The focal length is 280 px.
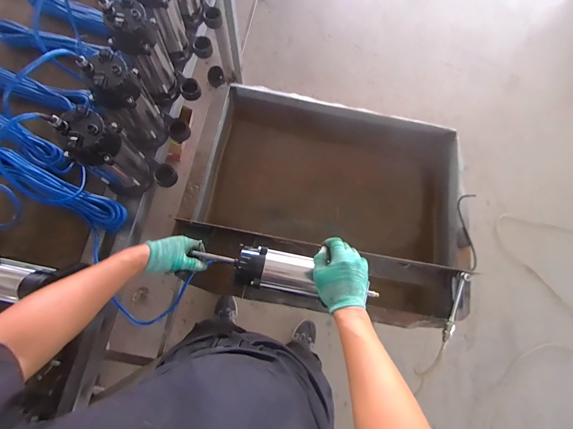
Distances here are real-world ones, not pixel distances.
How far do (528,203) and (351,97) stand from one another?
116.2cm

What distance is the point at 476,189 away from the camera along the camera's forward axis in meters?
1.614

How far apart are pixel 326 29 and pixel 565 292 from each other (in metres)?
2.073

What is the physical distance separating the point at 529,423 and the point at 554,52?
2.251 m

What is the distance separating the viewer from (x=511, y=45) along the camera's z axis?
1856 millimetres

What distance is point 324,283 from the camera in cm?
50.5

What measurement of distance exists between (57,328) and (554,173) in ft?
6.924

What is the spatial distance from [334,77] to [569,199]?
147.8cm

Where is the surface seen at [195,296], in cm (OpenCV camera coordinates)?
(-45.8, 41.2, 140.6)

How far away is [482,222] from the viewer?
5.240 feet

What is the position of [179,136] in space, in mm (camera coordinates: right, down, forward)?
(-282, -205, 738)

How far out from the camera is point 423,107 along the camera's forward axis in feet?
5.505

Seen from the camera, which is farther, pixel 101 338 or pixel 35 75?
pixel 35 75

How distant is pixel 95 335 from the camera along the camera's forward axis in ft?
2.101

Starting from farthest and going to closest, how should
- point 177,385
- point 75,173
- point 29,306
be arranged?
1. point 75,173
2. point 29,306
3. point 177,385

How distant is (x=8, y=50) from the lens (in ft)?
2.713

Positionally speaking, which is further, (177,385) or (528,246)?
(528,246)

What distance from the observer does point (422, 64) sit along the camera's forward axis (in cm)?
172.7

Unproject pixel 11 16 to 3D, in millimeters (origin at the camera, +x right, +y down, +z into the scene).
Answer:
(-847, -612, 861)

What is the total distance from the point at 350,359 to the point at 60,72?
3.546ft

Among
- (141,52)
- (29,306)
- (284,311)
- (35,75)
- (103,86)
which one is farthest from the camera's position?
(284,311)

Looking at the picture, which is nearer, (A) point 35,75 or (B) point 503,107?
(A) point 35,75

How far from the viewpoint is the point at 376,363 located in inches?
16.19
